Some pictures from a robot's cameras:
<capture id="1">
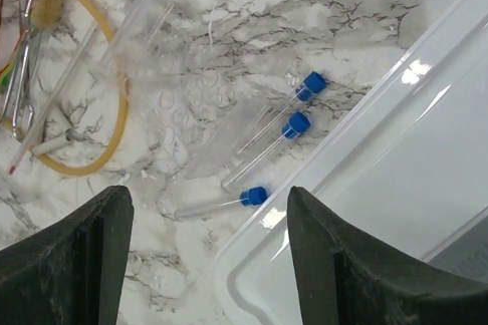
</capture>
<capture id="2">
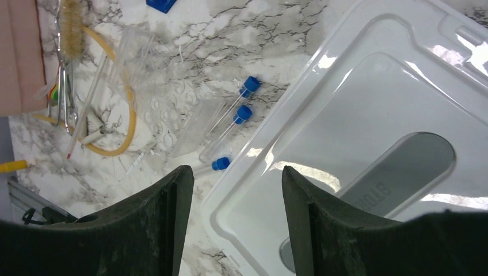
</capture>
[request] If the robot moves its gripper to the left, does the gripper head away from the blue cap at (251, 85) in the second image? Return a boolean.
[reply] True
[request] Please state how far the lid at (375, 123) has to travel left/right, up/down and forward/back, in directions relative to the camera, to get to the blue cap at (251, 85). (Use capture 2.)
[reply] 9.0 cm left, 3.8 cm up and 4.8 cm forward
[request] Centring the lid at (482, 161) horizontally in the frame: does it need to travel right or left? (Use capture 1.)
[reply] Left
